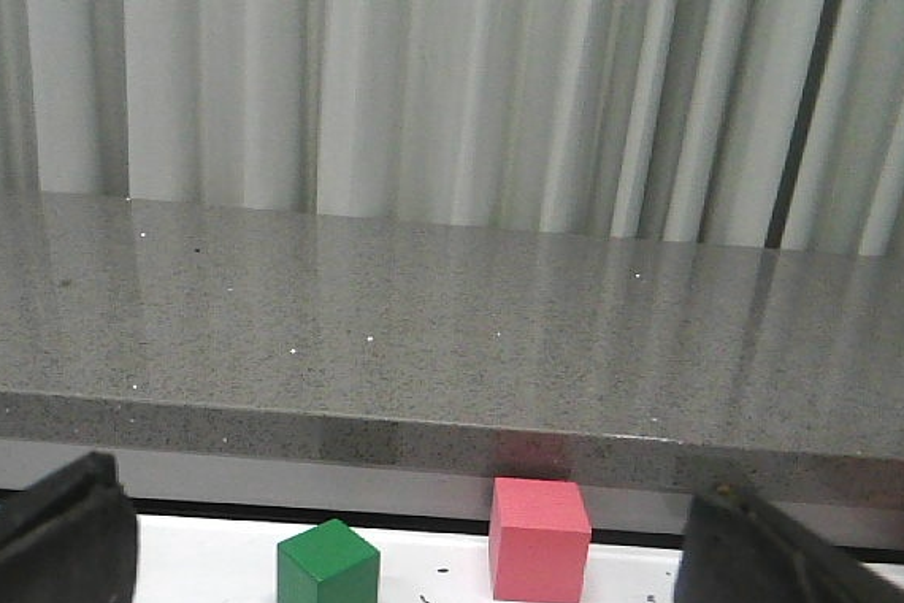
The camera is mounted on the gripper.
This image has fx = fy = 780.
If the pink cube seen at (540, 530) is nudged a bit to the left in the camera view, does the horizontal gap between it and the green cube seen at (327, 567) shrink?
yes

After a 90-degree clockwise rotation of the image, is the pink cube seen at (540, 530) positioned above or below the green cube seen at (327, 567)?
below

